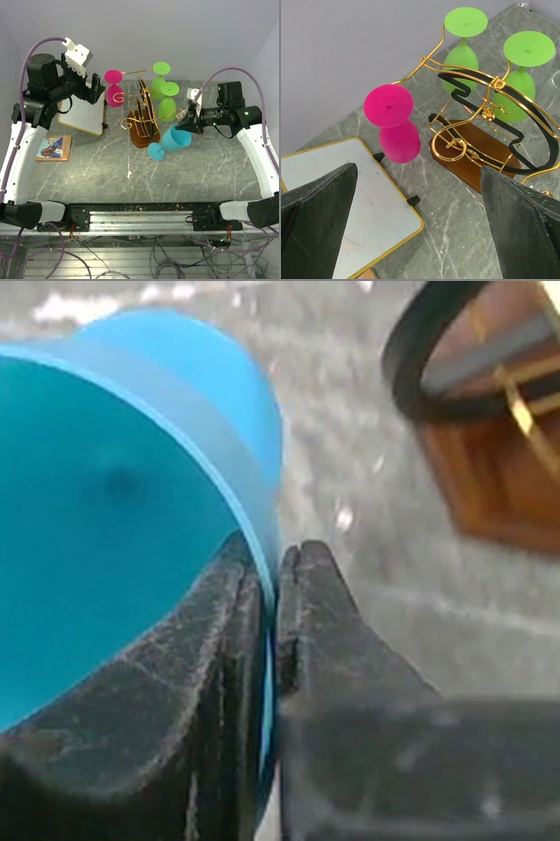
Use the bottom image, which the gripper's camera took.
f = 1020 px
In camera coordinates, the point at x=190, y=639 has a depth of 0.104 m.
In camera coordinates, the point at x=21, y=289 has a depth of 0.454 m.
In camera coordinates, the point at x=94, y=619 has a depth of 0.194 m.
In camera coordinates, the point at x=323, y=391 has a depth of 0.450 m.
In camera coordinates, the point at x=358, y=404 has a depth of 0.450 m.
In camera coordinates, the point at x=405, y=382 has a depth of 0.293 m.
